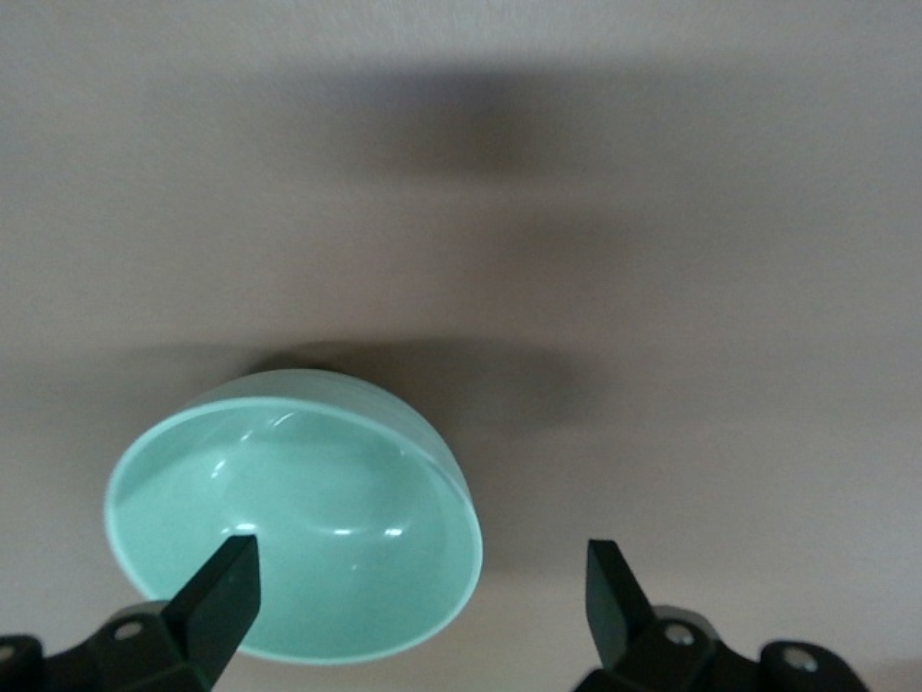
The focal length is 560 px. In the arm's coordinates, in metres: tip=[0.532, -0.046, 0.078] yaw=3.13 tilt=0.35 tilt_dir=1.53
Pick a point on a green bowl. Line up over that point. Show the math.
Green bowl: pixel (296, 519)
Where the gripper would land: (435, 448)
Offset right in the picture ≈ -0.066 m
Offset up in the picture ≈ -0.056 m
Picture right, in the arm's axes = (cos(yaw), sin(yaw)) = (cos(3.13), sin(3.13)) = (-1.000, 0.012)
Picture up, in the arm's axes = (-sin(yaw), cos(yaw)) = (-0.012, -1.000)
Move = offset right × picture right + offset up × picture up = -0.066 × (-1.000, 0.012) + (-0.056) × (-0.012, -1.000) = (0.067, 0.055) m
Goal = tip + move = (0.532, -0.046) + (0.067, 0.055) = (0.599, 0.009) m
Distance to move = √(0.067² + 0.055²) = 0.087 m
Lined up before the move (within 0.02 m)? 0.087 ≥ 0.02, so no
